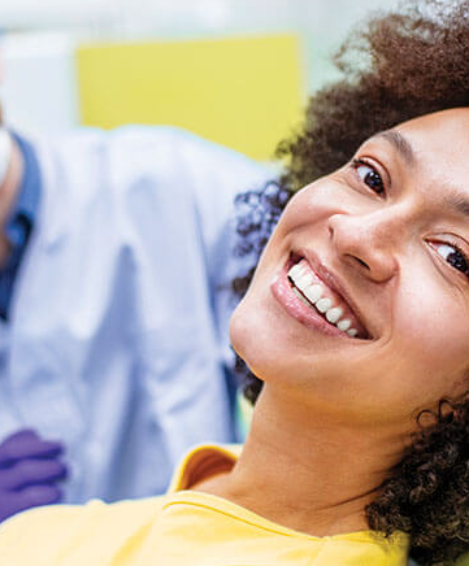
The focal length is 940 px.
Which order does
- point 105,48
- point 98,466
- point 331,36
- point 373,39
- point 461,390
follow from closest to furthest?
point 461,390 → point 373,39 → point 98,466 → point 105,48 → point 331,36

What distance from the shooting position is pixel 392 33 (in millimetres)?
1122

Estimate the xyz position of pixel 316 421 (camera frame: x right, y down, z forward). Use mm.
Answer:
(80, 135, 921)

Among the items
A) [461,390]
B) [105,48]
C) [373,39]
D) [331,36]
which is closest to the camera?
[461,390]

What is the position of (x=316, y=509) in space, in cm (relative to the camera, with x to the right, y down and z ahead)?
(8, 23, 94)

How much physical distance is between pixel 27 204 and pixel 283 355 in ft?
2.52

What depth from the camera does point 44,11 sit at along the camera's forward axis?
720 cm

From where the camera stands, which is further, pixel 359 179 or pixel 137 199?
pixel 137 199

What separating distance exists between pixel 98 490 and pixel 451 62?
2.71 ft

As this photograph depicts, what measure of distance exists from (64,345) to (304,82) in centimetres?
123

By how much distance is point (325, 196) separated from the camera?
94 cm

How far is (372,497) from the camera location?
0.95 m

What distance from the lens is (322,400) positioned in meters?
0.86

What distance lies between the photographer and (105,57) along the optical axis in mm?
2213

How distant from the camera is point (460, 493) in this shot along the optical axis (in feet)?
2.98

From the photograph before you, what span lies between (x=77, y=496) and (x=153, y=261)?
39 cm

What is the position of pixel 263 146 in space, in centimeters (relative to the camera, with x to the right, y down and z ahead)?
(7, -34, 236)

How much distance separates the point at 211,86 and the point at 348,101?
3.73 ft

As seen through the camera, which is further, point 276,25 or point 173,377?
point 276,25

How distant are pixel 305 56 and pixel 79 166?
1.09m

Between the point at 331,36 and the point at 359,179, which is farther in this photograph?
the point at 331,36

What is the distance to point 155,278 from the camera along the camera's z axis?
1.51 metres

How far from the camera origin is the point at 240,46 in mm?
2269
